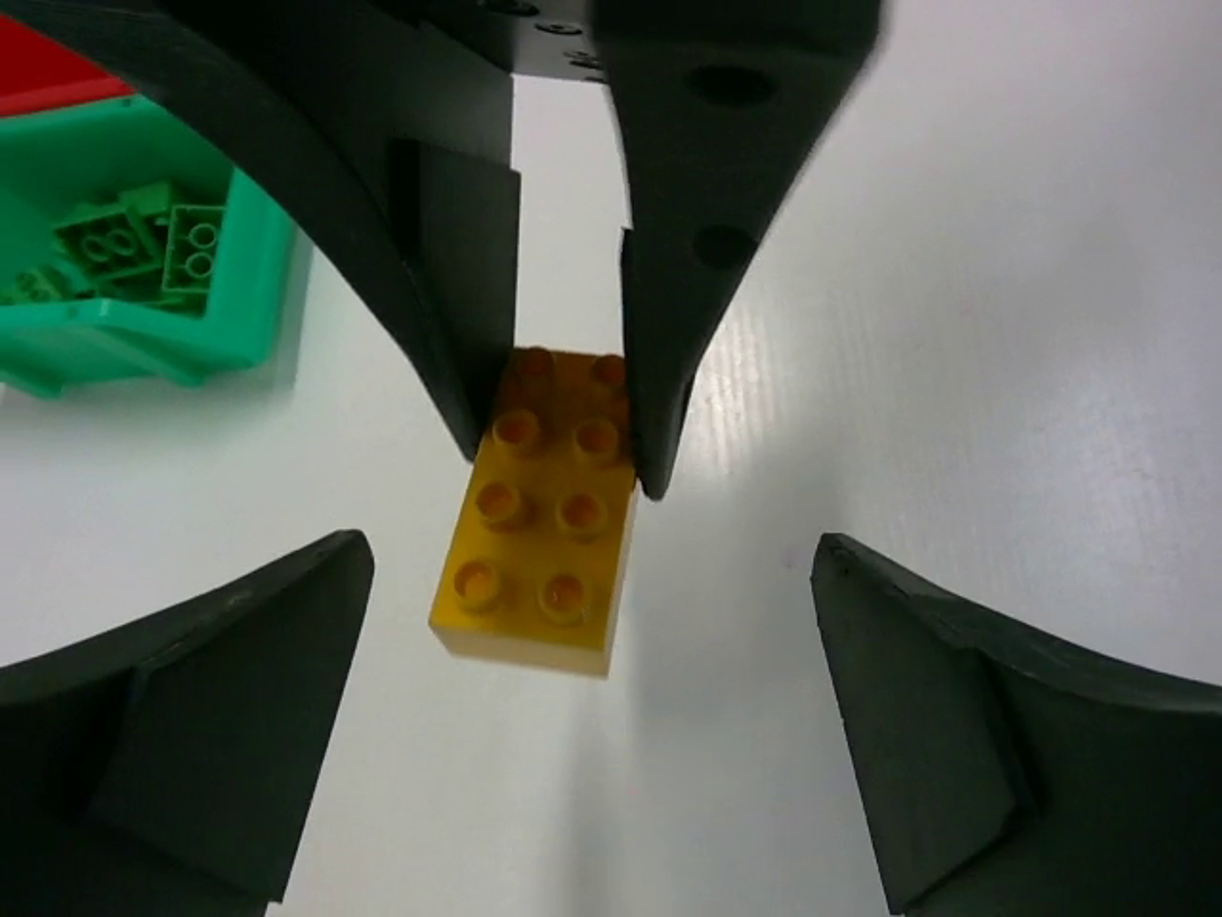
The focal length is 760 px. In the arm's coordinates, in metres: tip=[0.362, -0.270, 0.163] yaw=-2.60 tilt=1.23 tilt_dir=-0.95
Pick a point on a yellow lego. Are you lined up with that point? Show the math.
Yellow lego: pixel (527, 593)
Where the gripper would land if lowered vertically: (690, 623)
Gap right in the picture ~ 0.003 m
Gap up in the picture ~ -0.017 m (measured in the arm's xy plane; from this camera angle, the point appears above the landing spot)
Picture right, in the arm's axes = (cos(yaw), sin(yaw)) = (cos(-2.60), sin(-2.60)) = (-0.857, -0.516)
Picture up, in the arm's axes = (-sin(yaw), cos(yaw)) = (0.516, -0.857)
Move = gap right * picture right + gap up * picture up = 0.003 * (-0.857, -0.516) + (-0.017) * (0.516, -0.857) = (-0.011, 0.013) m
Target = tip + move = (0.362, -0.270) + (-0.011, 0.013) = (0.351, -0.257) m
Length of the move = sqrt((-0.011)**2 + 0.013**2) = 0.017 m
Lined up (within 0.02 m)? 0.017 < 0.02, so yes
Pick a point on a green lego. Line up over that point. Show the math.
Green lego: pixel (193, 224)
Where the gripper would land if lowered vertically: (690, 623)
Gap right in the picture ~ -0.252 m
Gap up in the picture ~ 0.211 m
Picture right, in the arm's axes = (cos(yaw), sin(yaw)) = (cos(-2.60), sin(-2.60)) = (-0.857, -0.516)
Picture up, in the arm's axes = (-sin(yaw), cos(yaw)) = (0.516, -0.857)
Move = gap right * picture right + gap up * picture up = -0.252 * (-0.857, -0.516) + 0.211 * (0.516, -0.857) = (0.325, -0.051) m
Target = tip + move = (0.362, -0.270) + (0.325, -0.051) = (0.687, -0.321) m
Length of the move = sqrt(0.325**2 + (-0.051)**2) = 0.329 m
Lined up before moving (within 0.02 m)? 0.329 >= 0.02, so no
